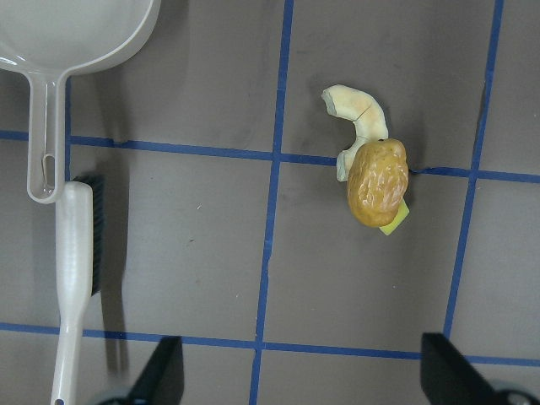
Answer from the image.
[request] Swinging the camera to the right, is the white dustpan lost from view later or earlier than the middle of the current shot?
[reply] earlier
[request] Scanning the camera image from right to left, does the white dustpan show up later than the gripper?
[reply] yes
